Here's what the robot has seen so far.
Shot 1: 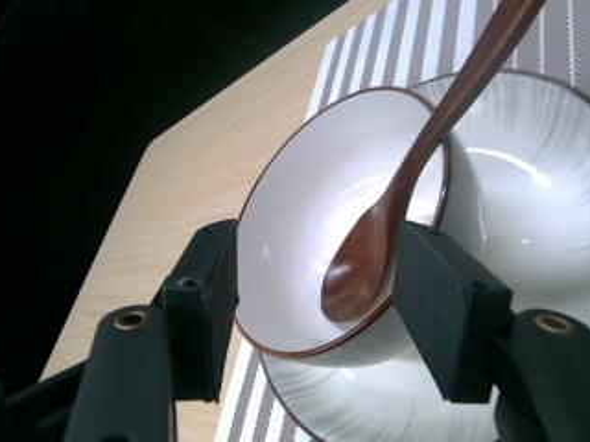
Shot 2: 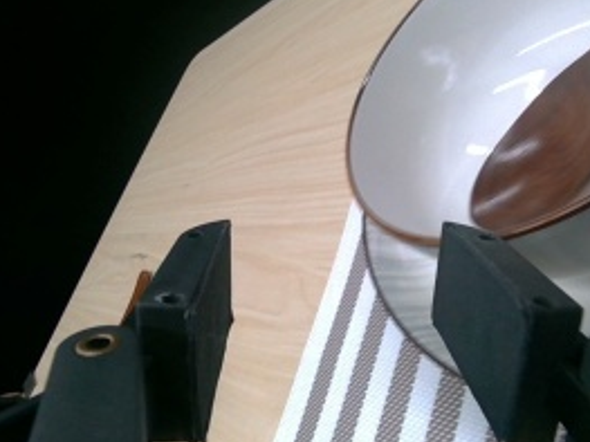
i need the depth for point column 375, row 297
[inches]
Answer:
As far as I can tell, point column 375, row 297 is 9.1 inches from the camera.
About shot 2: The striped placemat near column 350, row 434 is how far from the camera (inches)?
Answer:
In camera coordinates, the striped placemat near column 350, row 434 has a depth of 8.1 inches.
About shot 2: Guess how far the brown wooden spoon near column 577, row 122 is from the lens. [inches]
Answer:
The estimated depth of the brown wooden spoon near column 577, row 122 from the camera is 5.8 inches.
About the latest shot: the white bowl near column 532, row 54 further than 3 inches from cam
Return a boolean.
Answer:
true
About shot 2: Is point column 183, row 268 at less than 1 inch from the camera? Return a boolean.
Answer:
false
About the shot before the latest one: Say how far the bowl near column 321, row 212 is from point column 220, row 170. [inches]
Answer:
The bowl near column 321, row 212 and point column 220, row 170 sit about 10.3 inches from each other.
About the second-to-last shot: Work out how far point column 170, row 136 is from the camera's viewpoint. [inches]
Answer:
From where the picture was taken, point column 170, row 136 is about 26.5 inches away.
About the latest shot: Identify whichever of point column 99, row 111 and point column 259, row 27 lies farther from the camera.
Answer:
For point column 99, row 111 versus point column 259, row 27, the deeper object is point column 99, row 111.
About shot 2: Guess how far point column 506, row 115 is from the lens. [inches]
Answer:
Point column 506, row 115 has a depth from the camera of 6.9 inches.
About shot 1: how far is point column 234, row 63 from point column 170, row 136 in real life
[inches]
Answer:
Point column 234, row 63 lies at a distance from point column 170, row 136 of about 40.6 inches.
